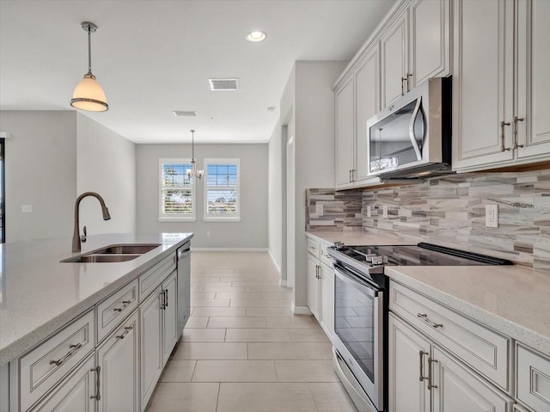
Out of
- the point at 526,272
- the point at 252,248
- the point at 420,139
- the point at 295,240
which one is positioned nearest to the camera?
the point at 526,272

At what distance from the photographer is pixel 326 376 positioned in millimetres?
2205

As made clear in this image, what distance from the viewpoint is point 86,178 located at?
569 centimetres

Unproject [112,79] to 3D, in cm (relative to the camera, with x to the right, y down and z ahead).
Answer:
(-205, -159, 391)

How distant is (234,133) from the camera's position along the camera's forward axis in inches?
273

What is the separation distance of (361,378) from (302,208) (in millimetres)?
1945

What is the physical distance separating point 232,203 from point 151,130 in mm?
2610

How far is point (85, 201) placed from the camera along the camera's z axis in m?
5.62

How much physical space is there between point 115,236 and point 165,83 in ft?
7.12

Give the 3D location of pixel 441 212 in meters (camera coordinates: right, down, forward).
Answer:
(1.13, 0.05, 2.11)

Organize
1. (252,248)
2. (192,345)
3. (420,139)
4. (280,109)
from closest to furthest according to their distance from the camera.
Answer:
(420,139), (192,345), (280,109), (252,248)

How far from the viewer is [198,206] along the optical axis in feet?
26.5

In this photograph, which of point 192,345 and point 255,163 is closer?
point 192,345

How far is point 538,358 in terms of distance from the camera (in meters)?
0.77

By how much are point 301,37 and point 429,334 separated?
9.06ft

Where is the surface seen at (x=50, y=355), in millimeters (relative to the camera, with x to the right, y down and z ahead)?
(-644, 428, 890)

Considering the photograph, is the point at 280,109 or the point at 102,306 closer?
the point at 102,306

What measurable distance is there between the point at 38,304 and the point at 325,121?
120 inches

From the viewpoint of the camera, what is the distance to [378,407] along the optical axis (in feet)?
5.04

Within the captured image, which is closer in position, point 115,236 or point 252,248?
point 115,236

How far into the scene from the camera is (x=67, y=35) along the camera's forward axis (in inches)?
114

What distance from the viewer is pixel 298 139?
11.2 ft

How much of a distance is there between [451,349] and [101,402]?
129 centimetres
